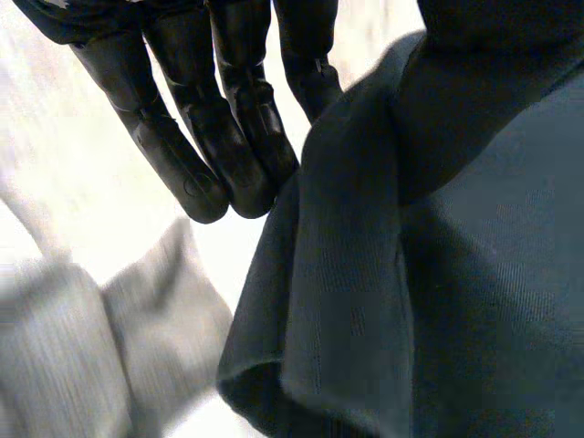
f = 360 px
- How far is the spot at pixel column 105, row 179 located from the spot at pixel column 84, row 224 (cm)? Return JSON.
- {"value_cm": 9.6}
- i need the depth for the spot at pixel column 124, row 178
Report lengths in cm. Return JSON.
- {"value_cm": 63.1}
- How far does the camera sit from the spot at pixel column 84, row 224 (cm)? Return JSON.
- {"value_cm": 64.6}
